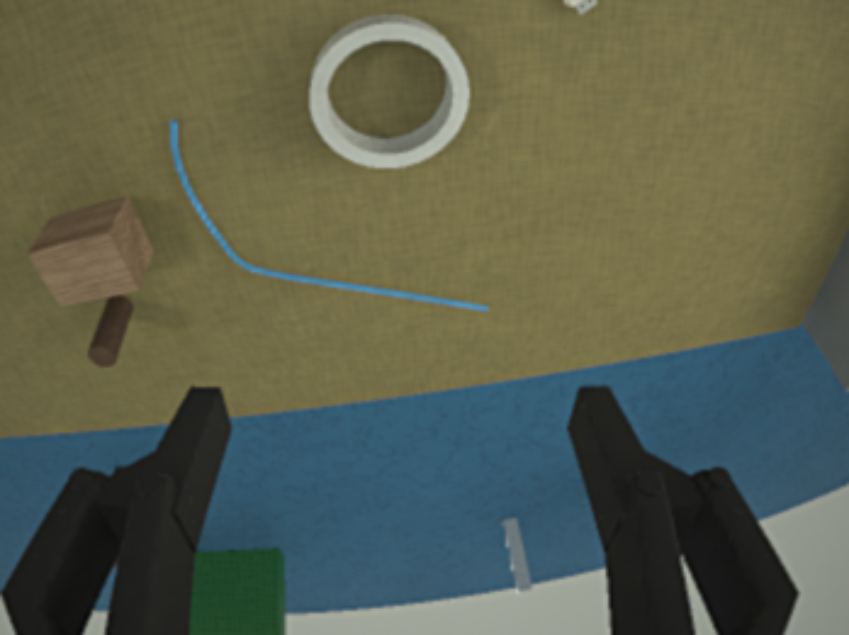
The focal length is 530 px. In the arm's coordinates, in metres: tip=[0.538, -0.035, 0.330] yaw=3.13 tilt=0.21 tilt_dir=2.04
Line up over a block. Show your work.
Block: pixel (93, 251)
Going straight down, the gripper lands at: (356, 46)
Offset right in the image ≈ -0.189 m
Offset up in the image ≈ -0.103 m
Image right, in the arm's axes = (cos(yaw), sin(yaw)) = (cos(3.13), sin(3.13)) = (-1.000, 0.012)
Image up, in the arm's axes = (-sin(yaw), cos(yaw)) = (-0.012, -1.000)
Move = offset right × image right + offset up × image up = -0.189 × (-1.000, 0.012) + (-0.103) × (-0.012, -1.000) = (0.190, 0.101) m
Goal = tip + move = (0.538, -0.035) + (0.190, 0.101) = (0.728, 0.066) m
Distance to move = √(0.190² + 0.101²) = 0.215 m
Lined up already (within 0.02 m)? 0.215 ≥ 0.02, so no
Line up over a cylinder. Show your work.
Cylinder: pixel (110, 332)
Going straight down, the gripper lands at: (356, 46)
Offset right in the image ≈ -0.208 m
Offset up in the image ≈ -0.183 m
Image right, in the arm's axes = (cos(yaw), sin(yaw)) = (cos(3.13), sin(3.13)) = (-1.000, 0.012)
Image up, in the arm's axes = (-sin(yaw), cos(yaw)) = (-0.012, -1.000)
Move = offset right × image right + offset up × image up = -0.208 × (-1.000, 0.012) + (-0.183) × (-0.012, -1.000) = (0.210, 0.181) m
Goal = tip + move = (0.538, -0.035) + (0.210, 0.181) = (0.748, 0.146) m
Distance to move = √(0.210² + 0.181²) = 0.277 m
Lined up already (within 0.02 m)? 0.277 ≥ 0.02, so no
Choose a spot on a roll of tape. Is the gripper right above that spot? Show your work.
Roll of tape: pixel (400, 144)
Going straight down, the gripper lands at: (356, 46)
Offset right in the image ≈ 0.026 m
Offset up in the image ≈ -0.065 m
Image right, in the arm's axes = (cos(yaw), sin(yaw)) = (cos(3.13), sin(3.13)) = (-1.000, 0.012)
Image up, in the arm's axes = (-sin(yaw), cos(yaw)) = (-0.012, -1.000)
Move = offset right × image right + offset up × image up = 0.026 × (-1.000, 0.012) + (-0.065) × (-0.012, -1.000) = (-0.025, 0.065) m
Goal = tip + move = (0.538, -0.035) + (-0.025, 0.065) = (0.513, 0.030) m
Distance to move = √((-0.025)² + 0.065²) = 0.070 m
Lined up (within 0.02 m)? 0.070 ≥ 0.02, so no
